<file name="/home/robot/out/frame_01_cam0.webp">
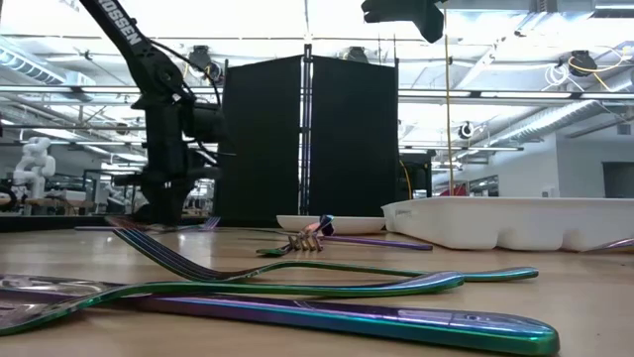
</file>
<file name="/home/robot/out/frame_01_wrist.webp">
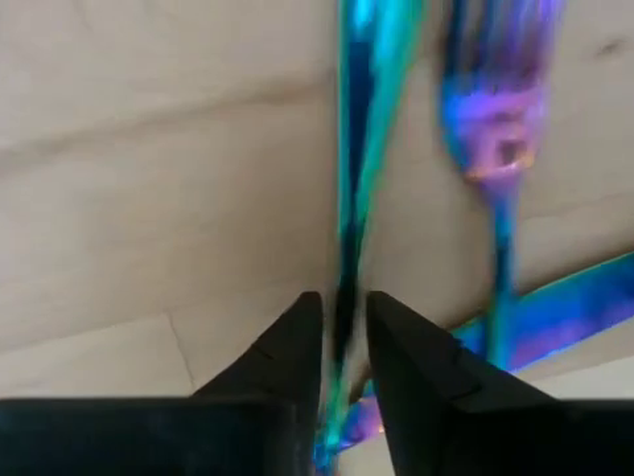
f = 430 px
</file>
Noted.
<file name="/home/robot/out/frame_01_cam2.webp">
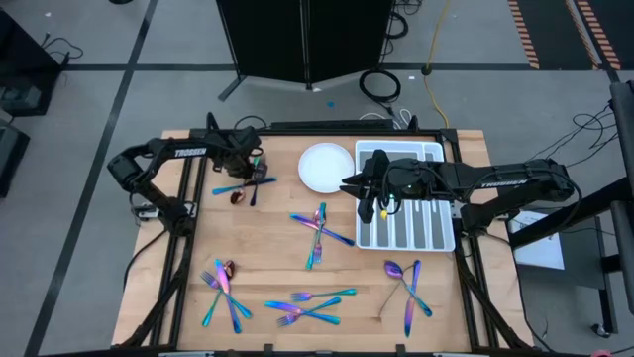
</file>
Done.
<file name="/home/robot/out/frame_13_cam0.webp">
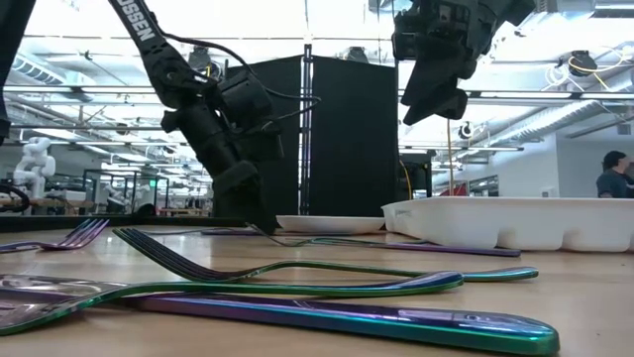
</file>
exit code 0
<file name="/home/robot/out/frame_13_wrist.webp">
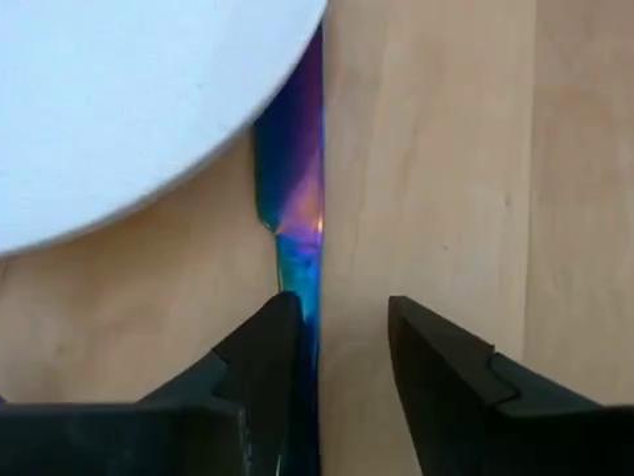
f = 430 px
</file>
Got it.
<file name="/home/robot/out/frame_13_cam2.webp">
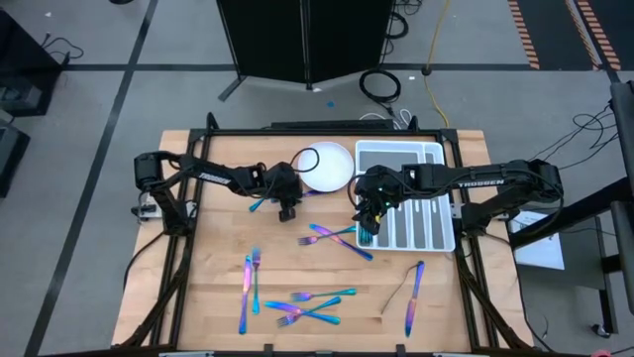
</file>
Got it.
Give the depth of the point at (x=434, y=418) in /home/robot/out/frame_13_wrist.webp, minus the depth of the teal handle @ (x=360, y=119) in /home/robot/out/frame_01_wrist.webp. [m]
-0.024 m
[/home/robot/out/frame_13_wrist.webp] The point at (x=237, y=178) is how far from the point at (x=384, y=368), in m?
0.055 m
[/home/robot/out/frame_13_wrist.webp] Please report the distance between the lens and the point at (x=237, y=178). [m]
0.102 m
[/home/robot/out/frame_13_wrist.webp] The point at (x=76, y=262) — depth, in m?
0.097 m
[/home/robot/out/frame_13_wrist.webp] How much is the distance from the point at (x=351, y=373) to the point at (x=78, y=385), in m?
0.060 m
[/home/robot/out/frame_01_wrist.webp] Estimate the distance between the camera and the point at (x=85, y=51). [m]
0.096 m
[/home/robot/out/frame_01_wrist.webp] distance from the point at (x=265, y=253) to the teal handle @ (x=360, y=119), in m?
0.041 m
